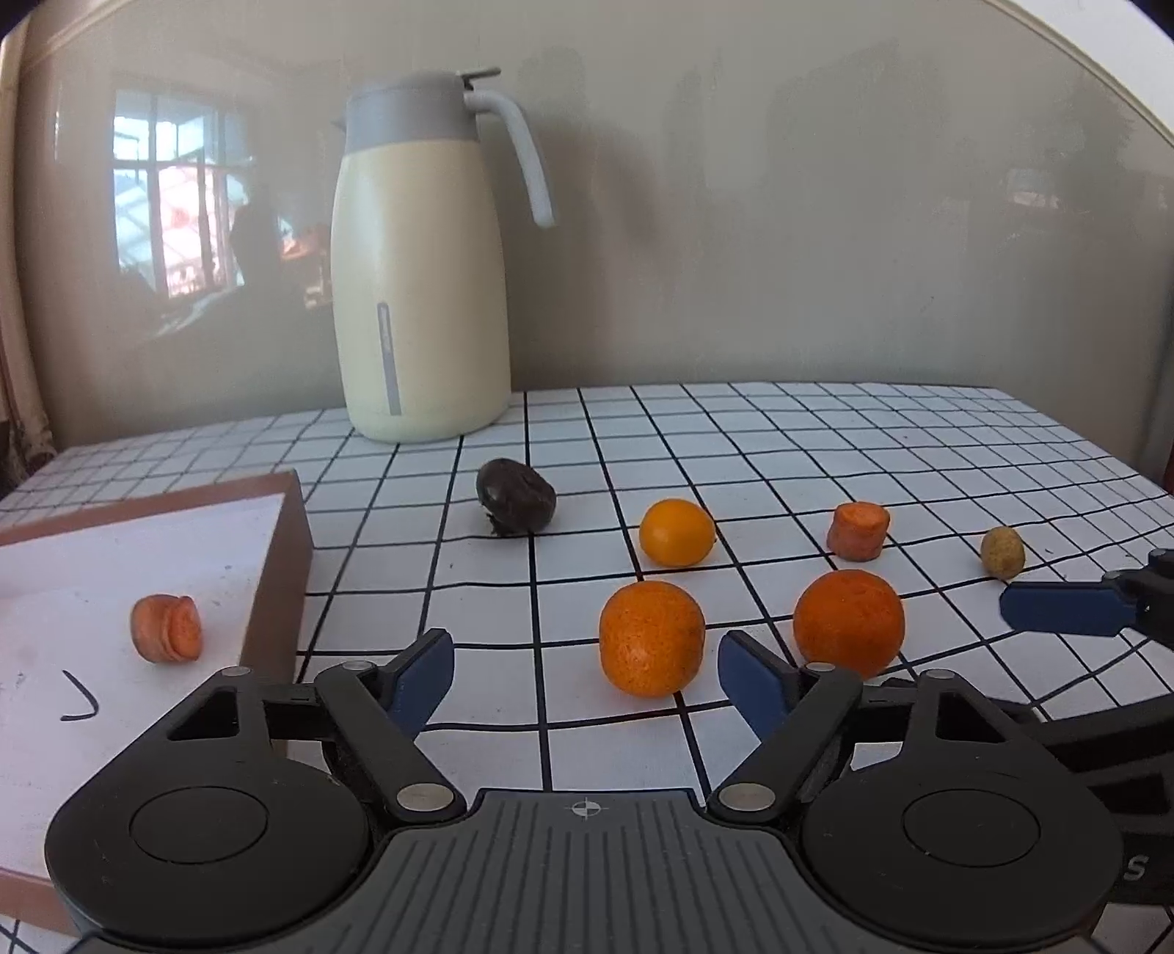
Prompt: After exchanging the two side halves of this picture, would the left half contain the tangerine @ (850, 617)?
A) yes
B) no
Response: A) yes

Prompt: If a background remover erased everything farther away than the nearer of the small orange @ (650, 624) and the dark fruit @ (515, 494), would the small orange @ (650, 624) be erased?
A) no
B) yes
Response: A) no

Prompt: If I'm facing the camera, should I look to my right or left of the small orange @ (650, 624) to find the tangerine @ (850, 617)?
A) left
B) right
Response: A) left

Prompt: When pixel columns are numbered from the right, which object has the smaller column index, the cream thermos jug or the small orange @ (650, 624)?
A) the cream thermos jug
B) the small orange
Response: B) the small orange

